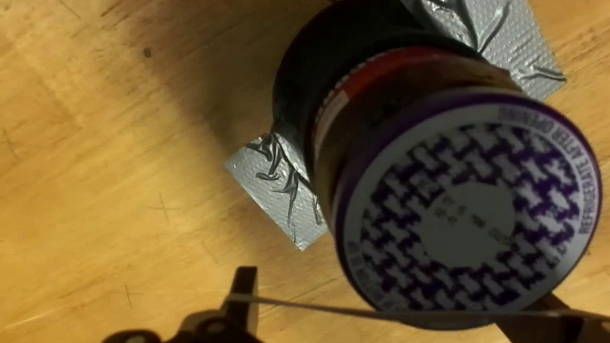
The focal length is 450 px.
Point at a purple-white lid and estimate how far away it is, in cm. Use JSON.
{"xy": [467, 199], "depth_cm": 11.3}
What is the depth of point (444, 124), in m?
0.10
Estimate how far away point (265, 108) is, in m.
0.23
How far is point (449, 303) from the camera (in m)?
0.13
